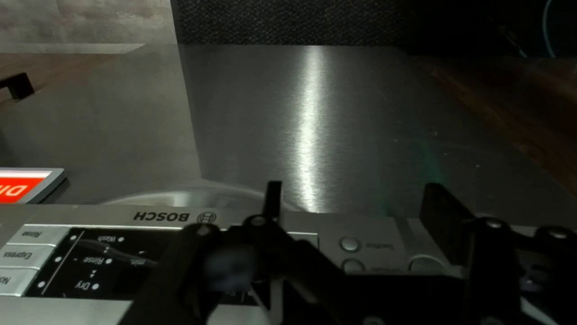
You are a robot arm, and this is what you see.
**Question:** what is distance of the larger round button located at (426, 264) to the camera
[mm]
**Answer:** 182 mm

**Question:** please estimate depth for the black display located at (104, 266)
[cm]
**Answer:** 17.7 cm

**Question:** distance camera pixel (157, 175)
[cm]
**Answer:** 28.0 cm

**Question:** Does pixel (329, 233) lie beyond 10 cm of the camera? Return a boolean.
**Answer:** true

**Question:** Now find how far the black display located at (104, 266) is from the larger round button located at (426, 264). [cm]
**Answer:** 17.4 cm

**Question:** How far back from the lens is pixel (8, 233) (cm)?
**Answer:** 19.4 cm

